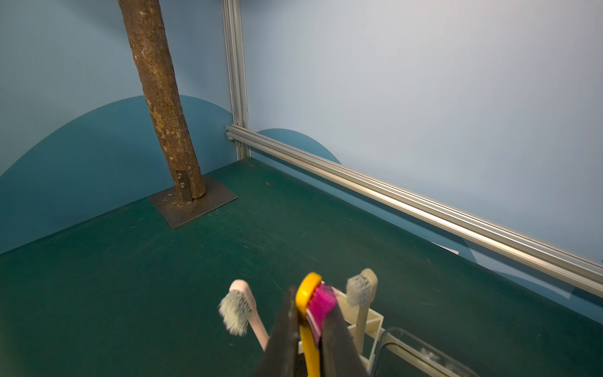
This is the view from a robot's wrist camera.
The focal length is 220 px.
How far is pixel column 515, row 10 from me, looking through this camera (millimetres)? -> about 266 millimetres
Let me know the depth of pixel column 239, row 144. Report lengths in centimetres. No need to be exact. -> about 69 centimetres
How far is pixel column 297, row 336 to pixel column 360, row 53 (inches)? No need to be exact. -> about 18 inches
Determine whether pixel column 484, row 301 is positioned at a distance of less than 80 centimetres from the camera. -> yes
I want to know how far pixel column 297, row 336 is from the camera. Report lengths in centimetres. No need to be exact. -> about 7 centimetres
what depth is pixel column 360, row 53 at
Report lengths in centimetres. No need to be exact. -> about 41 centimetres
